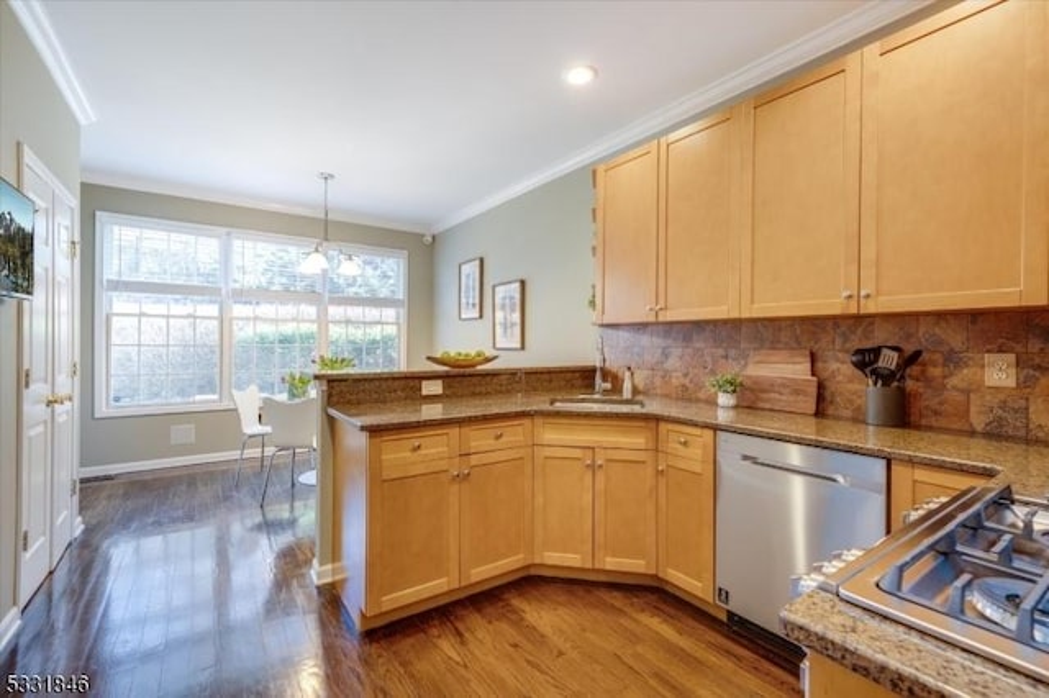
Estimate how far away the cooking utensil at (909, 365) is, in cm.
201.4
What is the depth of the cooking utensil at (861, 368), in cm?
210.2
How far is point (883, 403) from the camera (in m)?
2.008
